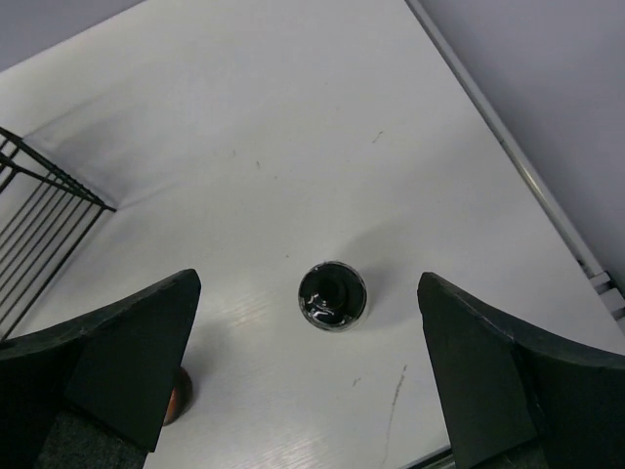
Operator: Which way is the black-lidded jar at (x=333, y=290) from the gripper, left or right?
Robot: Right.
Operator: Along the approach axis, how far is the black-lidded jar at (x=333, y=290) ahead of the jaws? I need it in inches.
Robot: 3.3 in.
